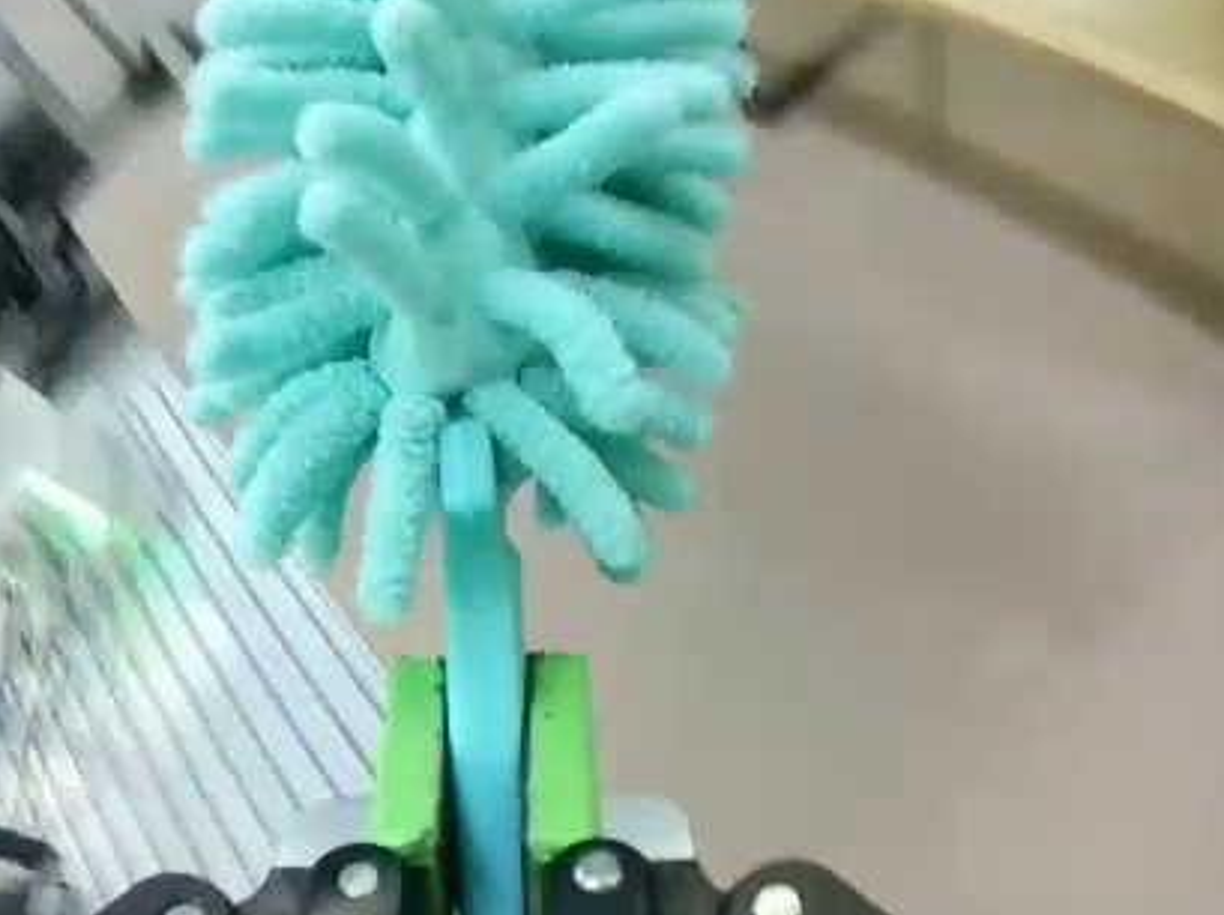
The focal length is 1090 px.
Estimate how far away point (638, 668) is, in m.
0.535
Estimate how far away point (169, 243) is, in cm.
93.7
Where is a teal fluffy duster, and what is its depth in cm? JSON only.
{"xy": [477, 28], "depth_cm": 11.5}
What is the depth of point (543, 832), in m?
0.106
